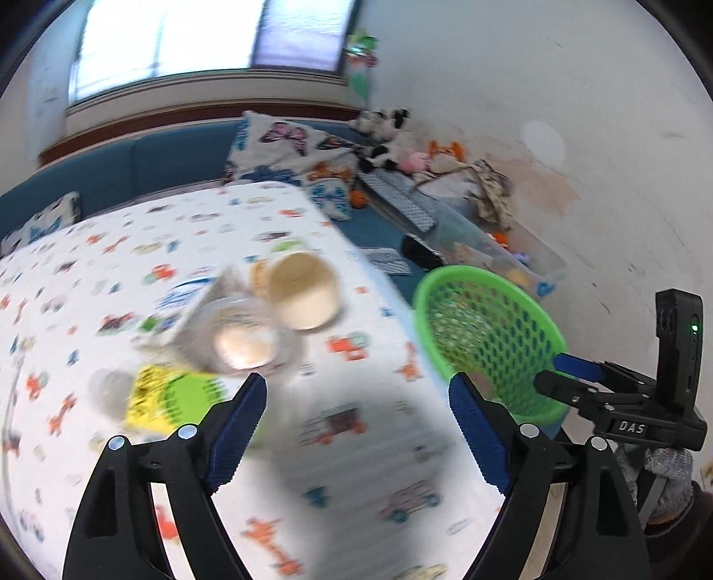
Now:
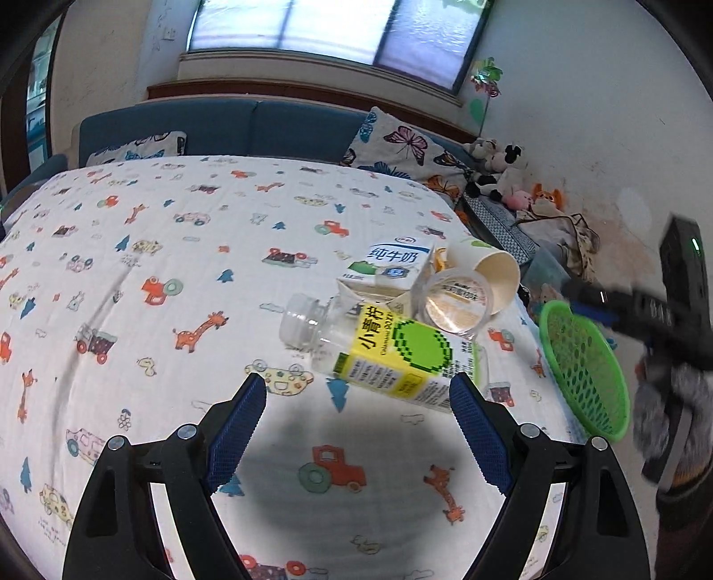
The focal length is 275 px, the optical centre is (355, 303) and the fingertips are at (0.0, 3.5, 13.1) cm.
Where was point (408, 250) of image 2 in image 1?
[195, 287]
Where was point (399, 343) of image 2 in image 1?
[170, 403]
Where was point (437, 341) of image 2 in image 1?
[209, 392]
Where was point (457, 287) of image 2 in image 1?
[237, 318]
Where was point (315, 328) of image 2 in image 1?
[119, 398]
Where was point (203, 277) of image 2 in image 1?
[59, 363]
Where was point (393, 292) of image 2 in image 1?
[160, 349]
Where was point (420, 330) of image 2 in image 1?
[191, 383]
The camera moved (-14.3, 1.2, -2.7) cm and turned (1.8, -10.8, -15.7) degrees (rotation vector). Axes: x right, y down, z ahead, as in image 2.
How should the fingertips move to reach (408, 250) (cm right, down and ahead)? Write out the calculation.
In image 1: (195, 287)
Lens distortion: too large to triangulate
Depth by eye ≈ 26.2 cm
Right of the camera ≈ 5.2 cm
Down from the camera ≈ -5.1 cm
Offset = (right, down, depth) − fingertips = (5.2, -5.1, 26.2) − (0.0, 3.5, 13.1) = (5.2, -8.6, 13.1) cm
Would the fingertips close on that exact spot? no
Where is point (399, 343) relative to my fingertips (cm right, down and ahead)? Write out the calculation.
In image 1: (170, 403)
Lens distortion: too large to triangulate
Depth by eye ≈ 19.0 cm
Right of the camera = (x − centre x) × depth / focal length = (399 − 355) × 19.0 / 275 = 3.0 cm
Down from the camera = (y − centre y) × depth / focal length = (343 − 303) × 19.0 / 275 = 2.8 cm
Offset = (right, down, depth) − fingertips = (3.0, 2.8, 19.0) − (0.0, 3.5, 13.1) = (3.0, -0.7, 5.9) cm
Would the fingertips close on that exact spot? no
